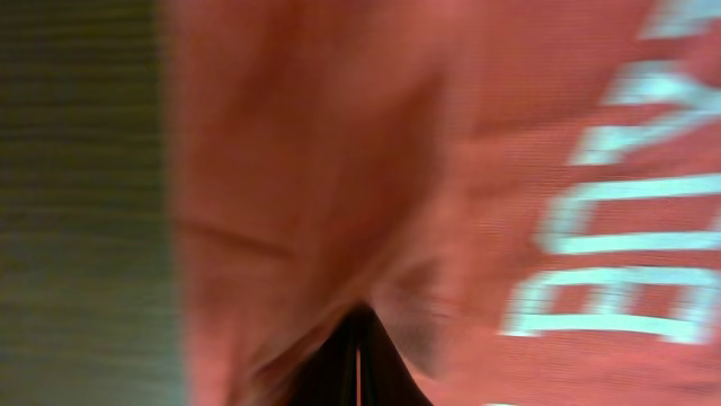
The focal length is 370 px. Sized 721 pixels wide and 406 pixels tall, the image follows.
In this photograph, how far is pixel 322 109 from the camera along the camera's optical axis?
0.09 meters

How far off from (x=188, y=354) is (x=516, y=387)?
101 millimetres

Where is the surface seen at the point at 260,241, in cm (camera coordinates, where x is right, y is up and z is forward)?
(-2.8, -1.1, 10.3)

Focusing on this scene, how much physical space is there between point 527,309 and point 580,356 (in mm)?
18

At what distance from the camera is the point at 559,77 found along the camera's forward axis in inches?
3.00

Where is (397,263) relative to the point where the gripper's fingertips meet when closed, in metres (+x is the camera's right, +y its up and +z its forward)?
(0.010, 0.018, 0.000)

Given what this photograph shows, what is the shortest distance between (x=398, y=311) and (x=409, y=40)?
68 mm

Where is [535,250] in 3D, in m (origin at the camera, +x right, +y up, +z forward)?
(0.041, -0.011, 0.087)

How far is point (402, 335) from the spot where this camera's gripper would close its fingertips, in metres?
0.01

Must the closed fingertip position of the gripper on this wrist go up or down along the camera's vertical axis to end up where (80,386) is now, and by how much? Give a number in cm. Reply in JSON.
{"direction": "down", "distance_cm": 3.3}

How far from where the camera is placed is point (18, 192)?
0.11m

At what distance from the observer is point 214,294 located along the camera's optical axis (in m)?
0.11

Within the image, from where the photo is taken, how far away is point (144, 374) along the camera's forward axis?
125 millimetres

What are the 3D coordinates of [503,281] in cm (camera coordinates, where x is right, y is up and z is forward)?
(3.5, -1.9, 9.1)

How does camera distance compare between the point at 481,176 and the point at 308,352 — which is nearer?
the point at 481,176

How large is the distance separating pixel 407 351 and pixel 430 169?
0.171 feet

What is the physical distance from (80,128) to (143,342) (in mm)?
71

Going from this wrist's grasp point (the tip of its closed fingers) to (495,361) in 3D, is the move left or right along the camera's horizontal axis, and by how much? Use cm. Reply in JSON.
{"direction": "right", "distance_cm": 3.7}

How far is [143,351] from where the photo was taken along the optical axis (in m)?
0.12

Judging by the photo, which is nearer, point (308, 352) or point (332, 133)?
point (332, 133)

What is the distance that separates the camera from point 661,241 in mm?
81

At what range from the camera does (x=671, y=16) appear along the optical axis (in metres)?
0.07

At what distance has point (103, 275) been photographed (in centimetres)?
11.6

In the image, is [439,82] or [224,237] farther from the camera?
[224,237]

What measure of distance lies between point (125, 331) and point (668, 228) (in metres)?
0.16
